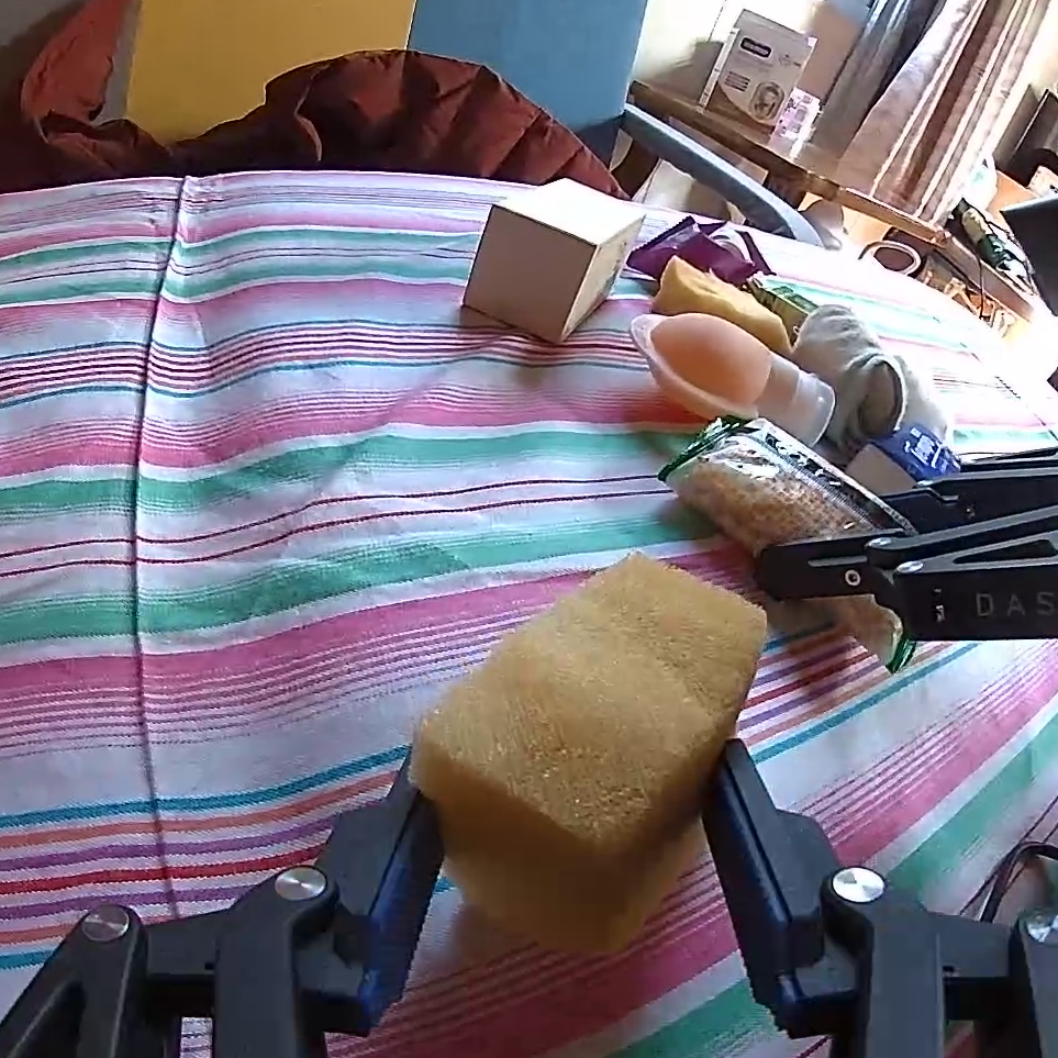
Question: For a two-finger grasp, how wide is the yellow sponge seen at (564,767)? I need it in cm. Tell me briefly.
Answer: Around 4 centimeters, I'd say.

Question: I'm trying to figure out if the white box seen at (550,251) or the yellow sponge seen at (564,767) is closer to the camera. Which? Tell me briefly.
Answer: The yellow sponge, it seems.

